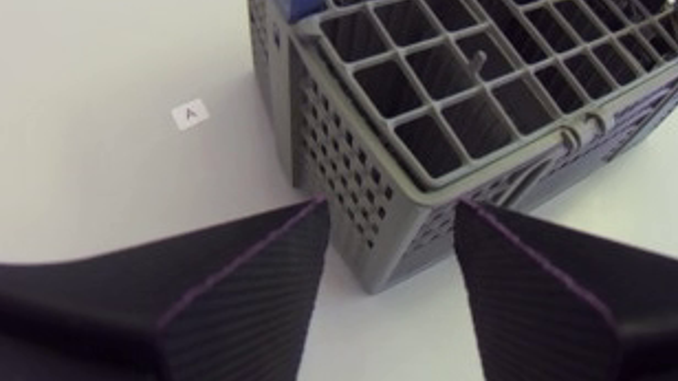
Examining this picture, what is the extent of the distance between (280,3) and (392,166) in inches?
2.24

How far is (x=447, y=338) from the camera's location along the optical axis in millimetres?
221

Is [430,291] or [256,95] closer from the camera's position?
[430,291]

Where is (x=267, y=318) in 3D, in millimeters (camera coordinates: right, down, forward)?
(-12, 21, 80)

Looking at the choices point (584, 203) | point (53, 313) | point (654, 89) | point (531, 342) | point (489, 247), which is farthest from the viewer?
point (584, 203)

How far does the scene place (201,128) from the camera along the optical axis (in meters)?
0.26

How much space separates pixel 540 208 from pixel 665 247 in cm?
8.5

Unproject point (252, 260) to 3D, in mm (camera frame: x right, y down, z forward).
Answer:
(-13, 11, 73)

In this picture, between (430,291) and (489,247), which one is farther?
(430,291)

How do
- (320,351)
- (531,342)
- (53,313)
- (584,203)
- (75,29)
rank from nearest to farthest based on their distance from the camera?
(53,313) → (531,342) → (320,351) → (584,203) → (75,29)

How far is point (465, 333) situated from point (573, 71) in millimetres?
131

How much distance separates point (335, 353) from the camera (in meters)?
0.21

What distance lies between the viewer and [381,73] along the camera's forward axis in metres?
0.14

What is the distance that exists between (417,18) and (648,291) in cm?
11.7

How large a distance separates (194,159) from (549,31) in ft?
0.58

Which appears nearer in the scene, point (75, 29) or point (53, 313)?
point (53, 313)

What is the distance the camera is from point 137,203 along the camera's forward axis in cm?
23.6

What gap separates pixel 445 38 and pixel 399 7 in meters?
0.02

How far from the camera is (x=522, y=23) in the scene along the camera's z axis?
145 millimetres

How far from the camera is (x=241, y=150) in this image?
0.25m

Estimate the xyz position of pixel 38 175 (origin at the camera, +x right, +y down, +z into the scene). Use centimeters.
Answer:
(-16.2, 0.0, 23.5)

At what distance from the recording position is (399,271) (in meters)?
0.20

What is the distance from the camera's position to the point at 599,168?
0.26 m
